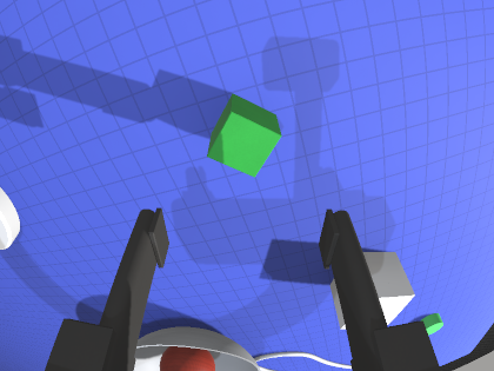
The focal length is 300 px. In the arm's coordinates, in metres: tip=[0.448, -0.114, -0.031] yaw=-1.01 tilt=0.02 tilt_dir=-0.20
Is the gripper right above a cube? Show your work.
Cube: at (244, 136)
Going straight down, the gripper lands at: (243, 154)
Error right in the picture ≈ 0.001 m
Error up in the picture ≈ 0.028 m
Picture right, in the arm's axes = (cos(yaw), sin(yaw)) = (cos(-1.01), sin(-1.01)) = (0.532, -0.847)
Picture up, in the arm's axes = (-sin(yaw), cos(yaw)) = (0.847, 0.532)
Move = error right × picture right + error up × picture up = 0.001 × (0.532, -0.847) + 0.028 × (0.847, 0.532) = (0.024, 0.014) m
Target = tip + move = (0.448, -0.114) + (0.024, 0.014) = (0.472, -0.100) m
Length of the move = √(0.024² + 0.014²) = 0.028 m
Lined up (within 0.02 m)? 0.028 ≥ 0.02, so no
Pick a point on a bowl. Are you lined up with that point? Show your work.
Bowl: at (198, 338)
Going straight down, the gripper lands at: (243, 154)
Error right in the picture ≈ -0.045 m
Error up in the picture ≈ -0.198 m
Picture right, in the arm's axes = (cos(yaw), sin(yaw)) = (cos(-1.01), sin(-1.01)) = (0.532, -0.847)
Picture up, in the arm's axes = (-sin(yaw), cos(yaw)) = (0.847, 0.532)
Move = error right × picture right + error up × picture up = -0.045 × (0.532, -0.847) + (-0.198) × (0.847, 0.532) = (-0.192, -0.067) m
Target = tip + move = (0.448, -0.114) + (-0.192, -0.067) = (0.256, -0.181) m
Length of the move = √((-0.192)² + (-0.067)²) = 0.203 m
Lined up (within 0.02 m)? 0.203 ≥ 0.02, so no
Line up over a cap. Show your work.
Cap: at (433, 323)
Going straight down, the gripper lands at: (243, 154)
Error right in the picture ≈ 0.265 m
Error up in the picture ≈ -0.262 m
Picture right, in the arm's axes = (cos(yaw), sin(yaw)) = (cos(-1.01), sin(-1.01)) = (0.532, -0.847)
Picture up, in the arm's axes = (-sin(yaw), cos(yaw)) = (0.847, 0.532)
Move = error right × picture right + error up × picture up = 0.265 × (0.532, -0.847) + (-0.262) × (0.847, 0.532) = (-0.081, -0.364) m
Target = tip + move = (0.448, -0.114) + (-0.081, -0.364) = (0.367, -0.478) m
Length of the move = √((-0.081)² + (-0.364)²) = 0.373 m
Lined up before the move (within 0.02 m)? 0.373 ≥ 0.02, so no
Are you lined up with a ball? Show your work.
Ball: at (187, 369)
Going straight down, the gripper lands at: (243, 154)
Error right in the picture ≈ -0.061 m
Error up in the picture ≈ -0.244 m
Picture right, in the arm's axes = (cos(yaw), sin(yaw)) = (cos(-1.01), sin(-1.01)) = (0.532, -0.847)
Picture up, in the arm's axes = (-sin(yaw), cos(yaw)) = (0.847, 0.532)
Move = error right × picture right + error up × picture up = -0.061 × (0.532, -0.847) + (-0.244) × (0.847, 0.532) = (-0.239, -0.078) m
Target = tip + move = (0.448, -0.114) + (-0.239, -0.078) = (0.209, -0.192) m
Length of the move = √((-0.239)² + (-0.078)²) = 0.251 m
Lined up (within 0.02 m)? 0.251 ≥ 0.02, so no
